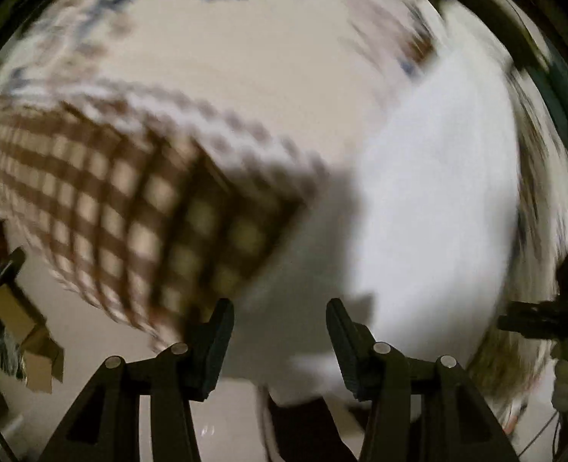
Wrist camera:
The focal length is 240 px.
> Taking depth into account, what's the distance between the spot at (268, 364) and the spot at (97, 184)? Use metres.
0.157 m.
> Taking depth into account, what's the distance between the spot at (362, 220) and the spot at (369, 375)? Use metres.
0.091 m.
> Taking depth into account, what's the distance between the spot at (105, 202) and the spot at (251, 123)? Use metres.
0.093 m.
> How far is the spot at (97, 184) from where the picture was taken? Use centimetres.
9.9 cm.
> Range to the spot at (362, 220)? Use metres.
0.136 m.
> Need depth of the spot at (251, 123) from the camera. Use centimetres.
11.9 cm.
